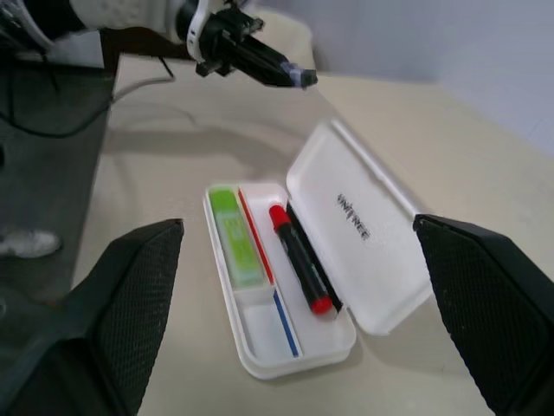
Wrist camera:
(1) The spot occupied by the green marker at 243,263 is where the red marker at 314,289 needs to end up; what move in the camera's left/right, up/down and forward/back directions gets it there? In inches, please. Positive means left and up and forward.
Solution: 2.2, 0.7, 0.6
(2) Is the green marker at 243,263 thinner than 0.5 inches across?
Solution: no
